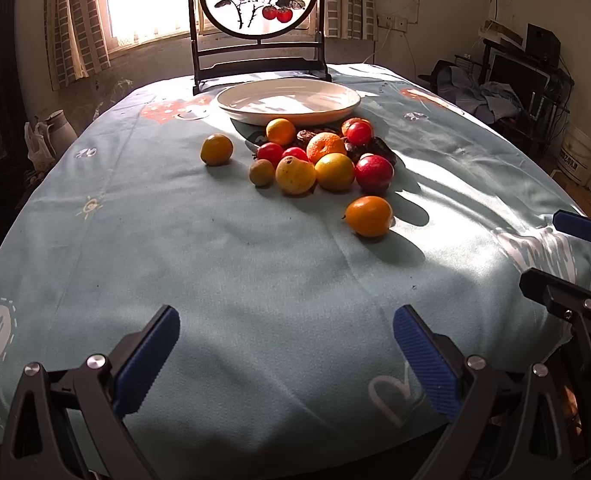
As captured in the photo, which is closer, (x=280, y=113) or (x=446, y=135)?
(x=280, y=113)

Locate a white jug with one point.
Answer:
(55, 128)

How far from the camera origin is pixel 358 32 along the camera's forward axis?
36.14 inches

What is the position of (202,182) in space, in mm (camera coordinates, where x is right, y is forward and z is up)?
(-103, 276, 63)

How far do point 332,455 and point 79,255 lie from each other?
264 mm

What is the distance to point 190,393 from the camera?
4.75 inches

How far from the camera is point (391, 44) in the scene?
1082 mm

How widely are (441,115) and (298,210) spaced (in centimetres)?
43.0

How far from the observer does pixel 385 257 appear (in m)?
0.20

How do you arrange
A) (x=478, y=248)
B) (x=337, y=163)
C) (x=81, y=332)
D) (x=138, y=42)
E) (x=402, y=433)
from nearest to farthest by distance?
(x=402, y=433), (x=81, y=332), (x=478, y=248), (x=337, y=163), (x=138, y=42)

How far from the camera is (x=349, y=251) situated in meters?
0.21

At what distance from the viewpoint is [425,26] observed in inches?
39.73

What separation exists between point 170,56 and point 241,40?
352mm

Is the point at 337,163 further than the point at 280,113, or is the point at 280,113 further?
the point at 280,113

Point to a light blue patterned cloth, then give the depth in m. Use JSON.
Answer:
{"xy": [199, 259], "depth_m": 0.199}

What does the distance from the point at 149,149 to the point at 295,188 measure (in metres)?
0.24

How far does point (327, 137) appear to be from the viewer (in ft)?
0.89

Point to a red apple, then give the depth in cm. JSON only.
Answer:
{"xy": [373, 173], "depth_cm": 24.3}

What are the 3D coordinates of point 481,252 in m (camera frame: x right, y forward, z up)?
(0.164, 0.192, -0.012)

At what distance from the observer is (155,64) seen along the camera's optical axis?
3.041 feet

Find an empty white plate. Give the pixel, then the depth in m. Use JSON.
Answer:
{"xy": [289, 100], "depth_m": 0.460}
